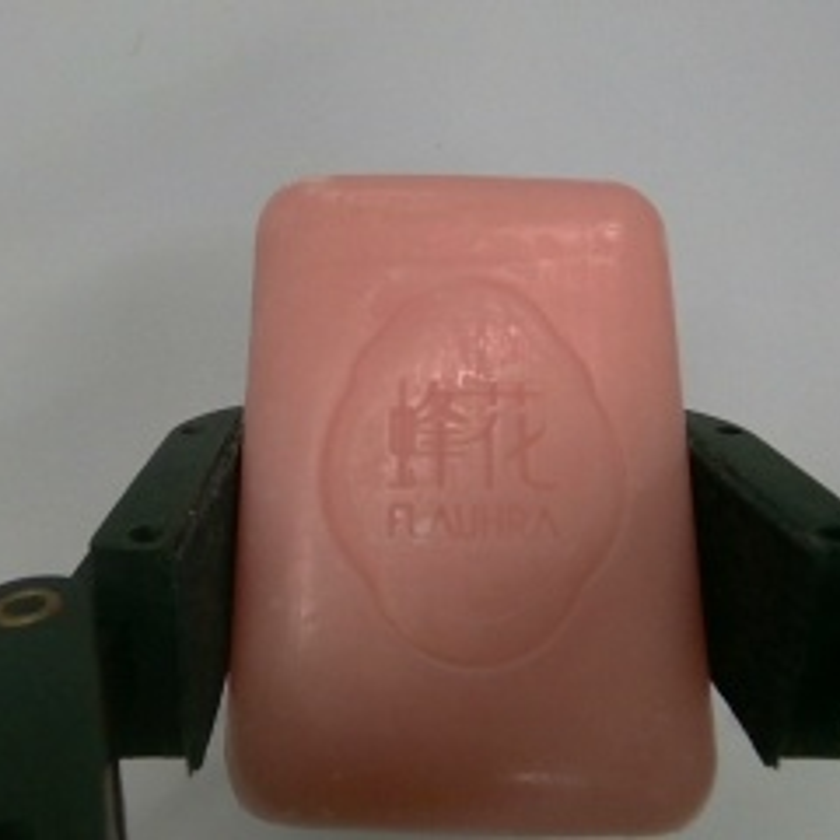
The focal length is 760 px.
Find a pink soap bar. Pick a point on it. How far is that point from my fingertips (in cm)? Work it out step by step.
Where the fingertips would meet: at (436, 470), depth ~ 11.4 cm
Pink soap bar: at (470, 691), depth ~ 7.7 cm
Ahead = object depth - fingertip depth = 7.7 - 11.4 = -3.7 cm
Right of the fingertips ~ 0.1 cm
Down from the fingertips ~ 2.0 cm
Distance = sqrt(ahead**2 + right**2 + down**2) = sqrt((-3.7)**2 + 0.1**2 + 2.0**2) = 4.2 cm
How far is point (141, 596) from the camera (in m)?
0.068
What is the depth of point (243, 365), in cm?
16.6
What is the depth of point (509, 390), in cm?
8.3
